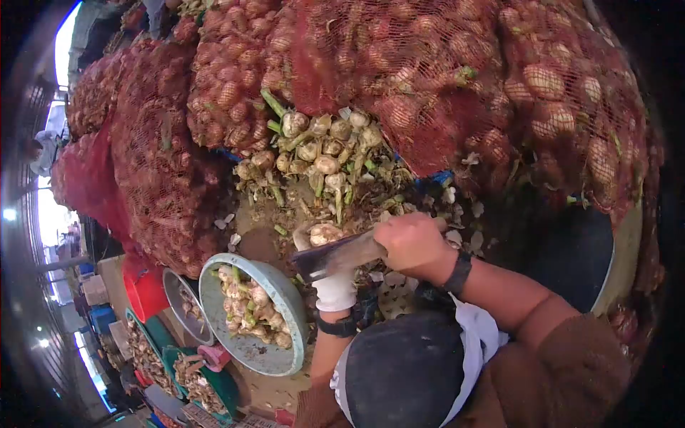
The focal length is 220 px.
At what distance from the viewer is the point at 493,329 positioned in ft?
0.642

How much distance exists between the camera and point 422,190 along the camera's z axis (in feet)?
1.563

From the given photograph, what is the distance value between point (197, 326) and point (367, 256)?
0.908 m

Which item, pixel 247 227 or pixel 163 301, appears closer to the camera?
pixel 247 227

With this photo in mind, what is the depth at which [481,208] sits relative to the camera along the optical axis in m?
0.437

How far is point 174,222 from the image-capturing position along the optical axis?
1.514 feet

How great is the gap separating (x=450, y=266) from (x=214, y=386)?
114.8cm

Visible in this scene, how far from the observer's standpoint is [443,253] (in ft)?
0.893

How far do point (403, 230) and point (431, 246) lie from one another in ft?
0.149

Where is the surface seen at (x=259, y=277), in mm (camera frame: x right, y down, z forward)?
(-173, 134, 445)

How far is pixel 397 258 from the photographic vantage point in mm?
274

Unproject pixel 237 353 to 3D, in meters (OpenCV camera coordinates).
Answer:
(-0.337, 0.454, 0.567)

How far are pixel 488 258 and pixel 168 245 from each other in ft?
2.812

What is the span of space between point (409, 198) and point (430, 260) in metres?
0.240

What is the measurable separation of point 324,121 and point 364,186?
6.90 inches

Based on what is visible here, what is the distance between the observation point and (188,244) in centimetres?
50.9

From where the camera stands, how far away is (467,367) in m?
0.127

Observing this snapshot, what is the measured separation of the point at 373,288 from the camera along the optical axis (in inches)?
18.41

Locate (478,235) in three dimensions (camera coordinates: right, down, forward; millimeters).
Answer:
(331, 45, 443)
